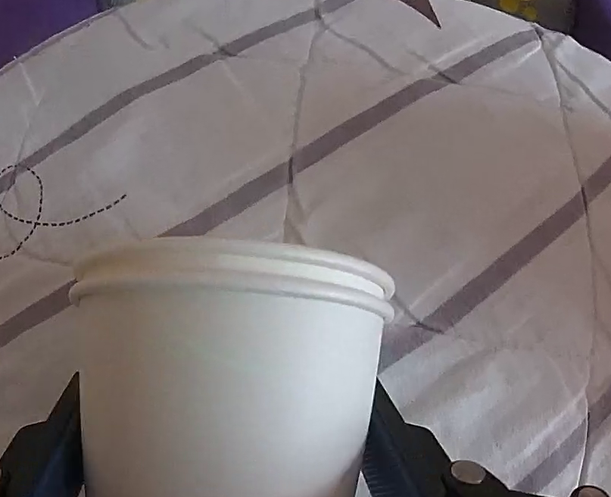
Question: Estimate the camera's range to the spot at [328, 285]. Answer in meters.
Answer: 0.077m

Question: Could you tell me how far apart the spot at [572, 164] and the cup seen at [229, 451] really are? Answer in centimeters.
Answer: 15.6cm

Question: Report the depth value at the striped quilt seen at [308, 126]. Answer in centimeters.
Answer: 15.8cm

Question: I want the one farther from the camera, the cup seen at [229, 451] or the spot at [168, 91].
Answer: the spot at [168, 91]

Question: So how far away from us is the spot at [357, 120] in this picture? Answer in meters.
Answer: 0.158m

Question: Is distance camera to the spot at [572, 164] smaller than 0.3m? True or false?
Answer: true

